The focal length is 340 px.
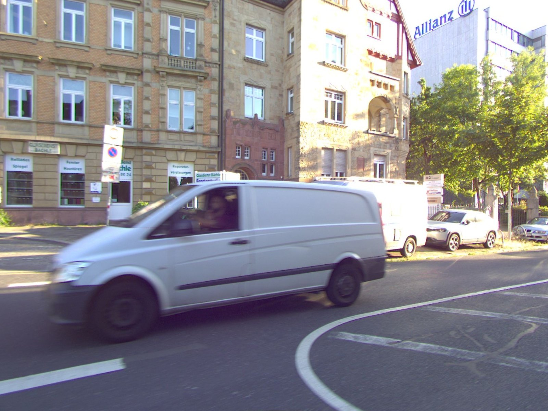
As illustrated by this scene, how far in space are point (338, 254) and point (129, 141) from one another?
16074 mm

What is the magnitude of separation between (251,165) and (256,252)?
16074 mm

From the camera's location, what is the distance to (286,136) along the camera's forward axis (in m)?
21.1

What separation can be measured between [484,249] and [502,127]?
20.2ft

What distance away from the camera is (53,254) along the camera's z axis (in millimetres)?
8869

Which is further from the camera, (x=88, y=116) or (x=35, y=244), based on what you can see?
(x=88, y=116)

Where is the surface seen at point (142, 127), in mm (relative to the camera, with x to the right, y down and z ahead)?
(-7036, -3983, 18126)

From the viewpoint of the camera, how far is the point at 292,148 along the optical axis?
20.3m

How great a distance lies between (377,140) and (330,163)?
4.42 meters

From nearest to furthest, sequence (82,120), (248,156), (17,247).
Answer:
1. (17,247)
2. (82,120)
3. (248,156)

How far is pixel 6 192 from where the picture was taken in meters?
17.1

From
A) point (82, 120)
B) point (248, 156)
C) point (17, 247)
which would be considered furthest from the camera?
point (248, 156)

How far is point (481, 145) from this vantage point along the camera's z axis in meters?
16.9

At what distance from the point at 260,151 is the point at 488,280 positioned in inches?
608

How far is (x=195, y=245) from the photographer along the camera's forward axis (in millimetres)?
4091

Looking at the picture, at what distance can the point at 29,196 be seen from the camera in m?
16.7

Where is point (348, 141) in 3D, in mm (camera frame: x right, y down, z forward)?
(4852, -3999, 21862)

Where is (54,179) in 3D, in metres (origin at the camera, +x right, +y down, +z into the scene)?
(-11.07, -1.27, 17.12)

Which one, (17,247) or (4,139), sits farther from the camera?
(4,139)

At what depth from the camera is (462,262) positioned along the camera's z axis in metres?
9.74

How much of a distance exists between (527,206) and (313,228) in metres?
29.0

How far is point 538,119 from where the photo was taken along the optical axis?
1613 centimetres

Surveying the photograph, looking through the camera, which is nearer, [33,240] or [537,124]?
[33,240]
